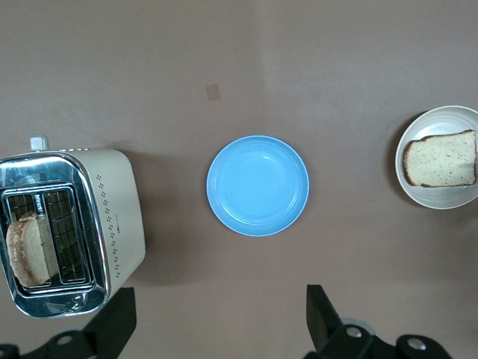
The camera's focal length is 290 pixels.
For the blue plate located at x=258, y=186, the width is 20.1 centimetres.
The vector from the beige plate located at x=441, y=198 to the toaster located at x=112, y=217 has a length of 61.4 centimetres.
